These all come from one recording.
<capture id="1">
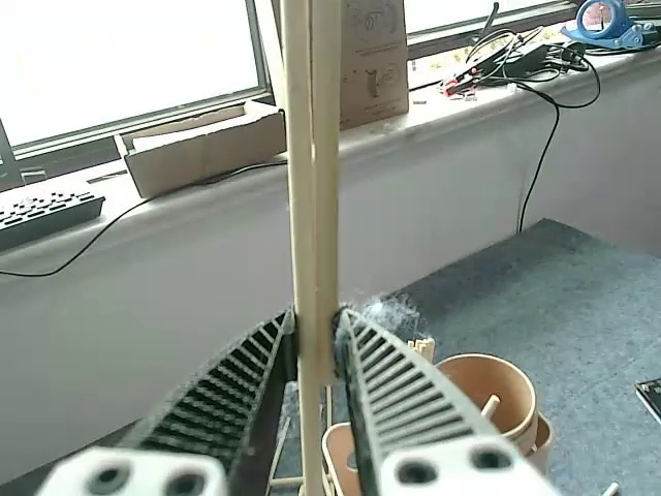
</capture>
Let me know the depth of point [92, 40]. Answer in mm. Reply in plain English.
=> 694 millimeters or so.
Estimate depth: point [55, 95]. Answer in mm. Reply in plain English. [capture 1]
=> 700 millimeters, roughly.
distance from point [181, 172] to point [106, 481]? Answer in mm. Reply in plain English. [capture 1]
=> That's roughly 501 millimeters.
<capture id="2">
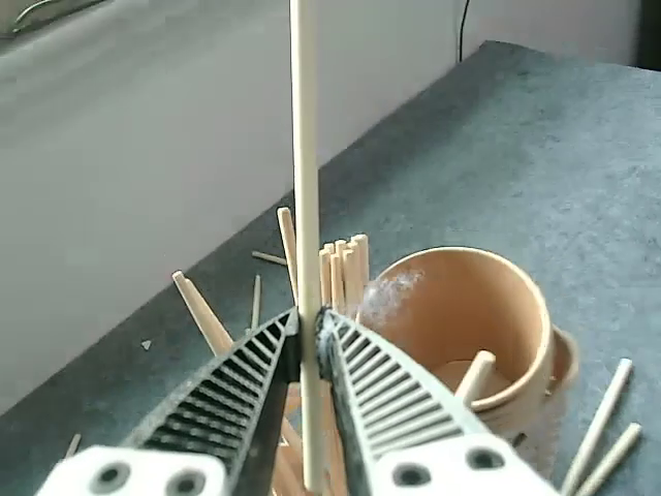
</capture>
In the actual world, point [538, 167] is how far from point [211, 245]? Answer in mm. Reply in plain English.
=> Straight line: 385 millimeters.
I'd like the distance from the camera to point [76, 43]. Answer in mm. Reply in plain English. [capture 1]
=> About 687 millimeters from the camera.
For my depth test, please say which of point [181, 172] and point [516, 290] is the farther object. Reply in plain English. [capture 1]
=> Point [516, 290] is further.
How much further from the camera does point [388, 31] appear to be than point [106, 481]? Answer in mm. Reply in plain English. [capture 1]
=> Point [388, 31] is farther by 592 millimeters.
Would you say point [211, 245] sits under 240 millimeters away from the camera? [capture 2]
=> No
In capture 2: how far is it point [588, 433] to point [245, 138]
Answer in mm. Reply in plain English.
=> About 432 millimeters, straight-line.
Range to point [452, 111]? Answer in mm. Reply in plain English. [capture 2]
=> 632 millimeters or so.
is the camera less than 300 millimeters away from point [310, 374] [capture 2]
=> Yes
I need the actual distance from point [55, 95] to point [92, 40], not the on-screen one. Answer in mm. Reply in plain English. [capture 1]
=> Roughly 98 millimeters.
